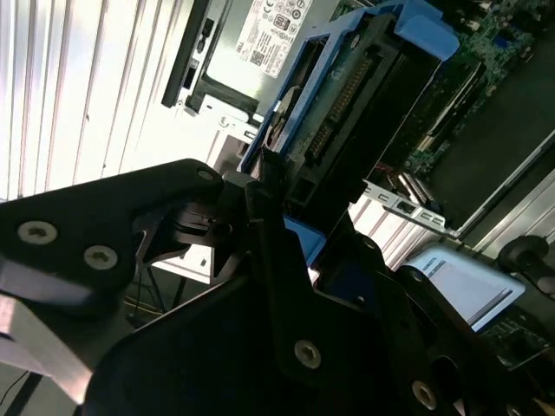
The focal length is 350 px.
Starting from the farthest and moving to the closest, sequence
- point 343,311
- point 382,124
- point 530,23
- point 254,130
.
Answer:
point 530,23 → point 254,130 → point 382,124 → point 343,311

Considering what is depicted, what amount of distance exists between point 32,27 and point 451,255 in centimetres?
68.8

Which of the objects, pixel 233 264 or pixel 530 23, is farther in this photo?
pixel 530 23

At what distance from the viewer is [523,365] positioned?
1967mm

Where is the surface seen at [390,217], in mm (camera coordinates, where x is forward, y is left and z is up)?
(572, -191, -18)

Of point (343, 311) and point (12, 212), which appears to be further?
point (343, 311)

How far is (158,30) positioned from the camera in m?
0.430

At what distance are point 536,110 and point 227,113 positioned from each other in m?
0.316

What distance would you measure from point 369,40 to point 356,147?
0.112ft

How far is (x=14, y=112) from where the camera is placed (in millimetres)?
487

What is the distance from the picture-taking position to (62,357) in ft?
0.199

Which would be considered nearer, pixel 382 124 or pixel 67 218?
pixel 67 218

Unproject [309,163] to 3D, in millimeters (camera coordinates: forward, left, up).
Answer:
(123, -12, 15)

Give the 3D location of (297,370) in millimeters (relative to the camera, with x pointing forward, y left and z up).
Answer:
(61, -4, -29)

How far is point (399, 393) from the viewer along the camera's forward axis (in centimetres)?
6.6

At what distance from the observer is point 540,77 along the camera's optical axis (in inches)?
14.53

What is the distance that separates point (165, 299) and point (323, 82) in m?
1.863

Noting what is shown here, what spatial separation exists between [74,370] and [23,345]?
15 mm

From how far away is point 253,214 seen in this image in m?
0.102

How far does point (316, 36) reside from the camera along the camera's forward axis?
0.610 feet

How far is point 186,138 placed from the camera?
0.505m

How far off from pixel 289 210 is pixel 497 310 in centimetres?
68.9

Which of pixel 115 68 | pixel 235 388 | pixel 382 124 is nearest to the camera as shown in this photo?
pixel 235 388
